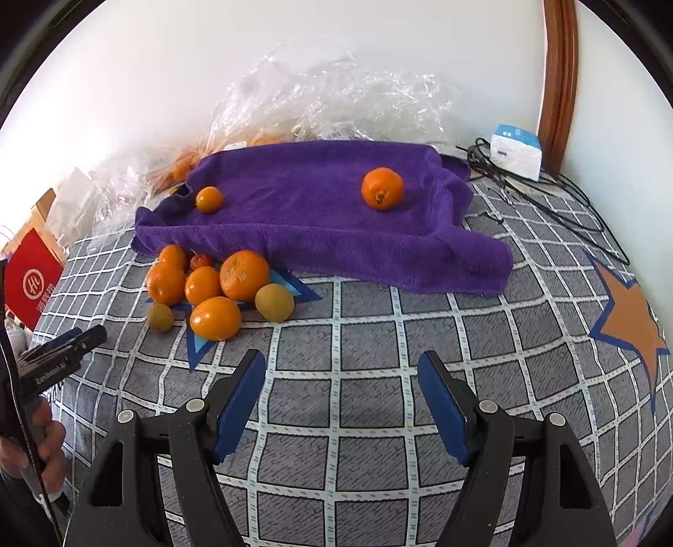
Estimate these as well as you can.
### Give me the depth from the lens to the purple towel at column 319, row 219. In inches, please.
9.8 in

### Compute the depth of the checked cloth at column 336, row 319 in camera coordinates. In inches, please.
7.0 in

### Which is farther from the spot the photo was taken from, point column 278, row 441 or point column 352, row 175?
point column 352, row 175

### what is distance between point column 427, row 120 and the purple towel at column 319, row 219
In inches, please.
11.0 in

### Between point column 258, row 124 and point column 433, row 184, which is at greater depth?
point column 258, row 124

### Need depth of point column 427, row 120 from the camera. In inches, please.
13.6 in

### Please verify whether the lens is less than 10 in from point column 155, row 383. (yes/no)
yes

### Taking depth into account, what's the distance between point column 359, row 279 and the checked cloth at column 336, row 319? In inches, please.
1.6 in

